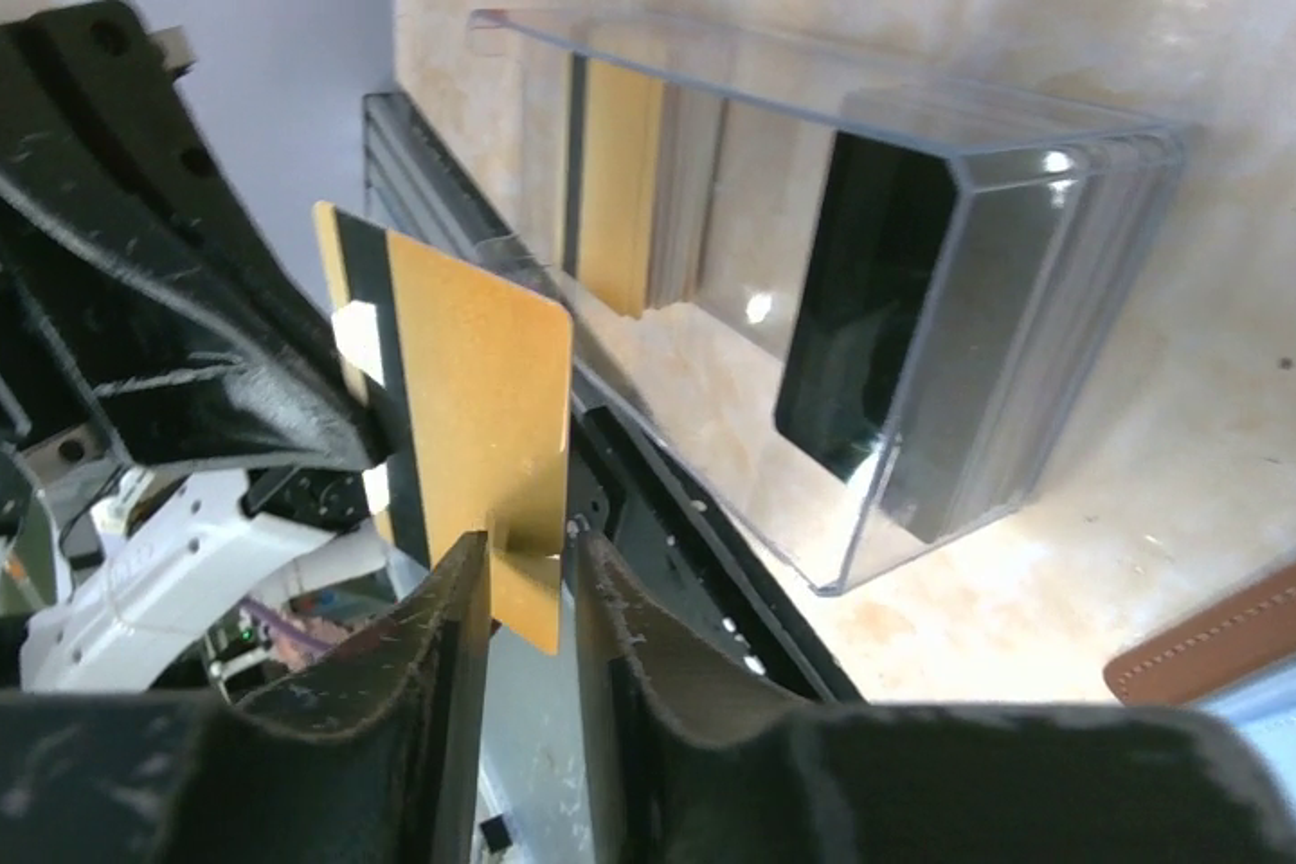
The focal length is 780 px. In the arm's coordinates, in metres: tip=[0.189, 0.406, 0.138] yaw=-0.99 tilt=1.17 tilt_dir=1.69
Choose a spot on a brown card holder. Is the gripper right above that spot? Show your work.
Brown card holder: at (1255, 629)
Going straight down, the gripper lands at: (870, 456)
Error right in the image ~ 0.068 m
Error up in the image ~ -0.013 m
Image right, in the arm's axes = (cos(yaw), sin(yaw)) = (cos(-0.99), sin(-0.99)) = (0.549, -0.836)
Image up, in the arm's axes = (-sin(yaw), cos(yaw)) = (0.836, 0.549)
Move = error right * image right + error up * image up = 0.068 * (0.549, -0.836) + (-0.013) * (0.836, 0.549) = (0.026, -0.064) m
Target = tip + move = (0.189, 0.406) + (0.026, -0.064) = (0.215, 0.342) m
Distance to move = sqrt(0.026**2 + (-0.064)**2) = 0.069 m
Lined up (within 0.02 m)? 0.069 >= 0.02, so no
